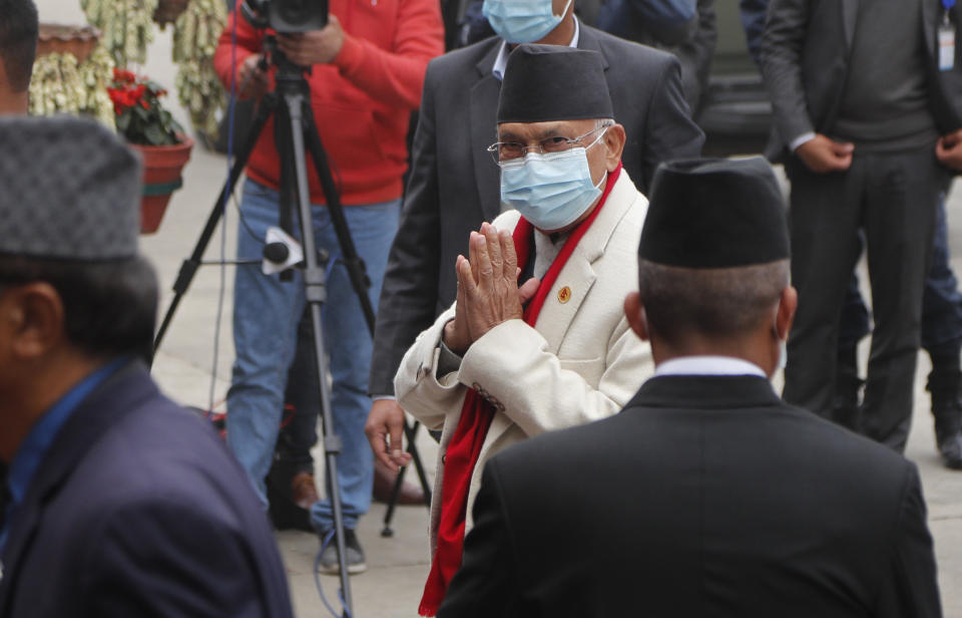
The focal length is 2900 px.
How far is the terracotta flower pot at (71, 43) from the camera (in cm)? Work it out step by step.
Opposite edges: (38, 38), (99, 44)
Real size ≈ 20.2 cm
Apparent size = √((99 - 38)² + (44 - 38)²) = 61 px
Distance from the camera = focal length · real size / apparent size = 2900 · 20.2 / 61 = 960.3 cm
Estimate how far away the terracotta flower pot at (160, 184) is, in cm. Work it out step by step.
Opposite edges: (147, 145), (153, 234)
Real size ≈ 29.0 cm
Apparent size = √((153 - 147)² + (234 - 145)²) = 89 px
Distance from the camera = focal length · real size / apparent size = 2900 · 29.0 / 89 = 944.9 cm
